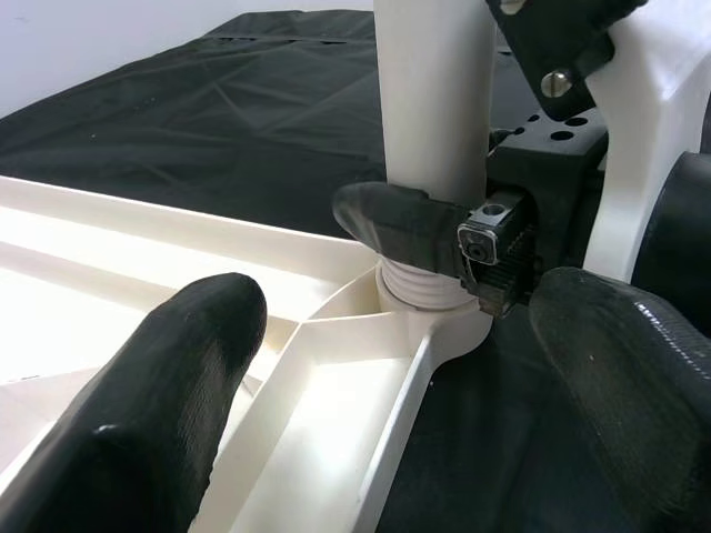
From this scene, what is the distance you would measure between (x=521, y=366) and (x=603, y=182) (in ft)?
0.322

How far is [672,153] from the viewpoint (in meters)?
0.100

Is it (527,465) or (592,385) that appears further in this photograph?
(527,465)

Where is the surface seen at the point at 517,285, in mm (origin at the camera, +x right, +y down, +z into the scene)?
(46, 6, 130)

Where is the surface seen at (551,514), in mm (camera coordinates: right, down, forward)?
(62, 81, 145)

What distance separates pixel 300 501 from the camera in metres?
0.150

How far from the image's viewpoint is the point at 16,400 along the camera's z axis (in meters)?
0.177

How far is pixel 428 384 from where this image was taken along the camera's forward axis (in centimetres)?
18.3

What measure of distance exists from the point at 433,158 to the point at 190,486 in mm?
112

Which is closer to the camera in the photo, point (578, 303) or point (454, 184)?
point (578, 303)

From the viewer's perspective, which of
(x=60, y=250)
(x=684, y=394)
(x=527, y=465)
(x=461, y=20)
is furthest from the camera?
(x=60, y=250)

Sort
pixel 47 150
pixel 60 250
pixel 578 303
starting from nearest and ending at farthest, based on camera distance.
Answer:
pixel 578 303
pixel 60 250
pixel 47 150

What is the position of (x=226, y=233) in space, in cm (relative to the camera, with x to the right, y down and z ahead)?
(-6.6, -1.5, 22.6)

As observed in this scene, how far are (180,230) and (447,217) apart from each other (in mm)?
160

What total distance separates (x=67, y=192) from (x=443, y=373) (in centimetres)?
23.5

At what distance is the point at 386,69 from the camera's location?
0.448 ft

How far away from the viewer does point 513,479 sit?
0.509 ft

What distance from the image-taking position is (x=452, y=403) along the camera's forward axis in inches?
6.99

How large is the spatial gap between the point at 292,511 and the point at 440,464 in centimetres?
5.4

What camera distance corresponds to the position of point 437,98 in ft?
0.432

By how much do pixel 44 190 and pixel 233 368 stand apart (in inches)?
10.22

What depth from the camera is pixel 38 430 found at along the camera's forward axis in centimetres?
18.2

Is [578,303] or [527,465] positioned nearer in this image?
[578,303]
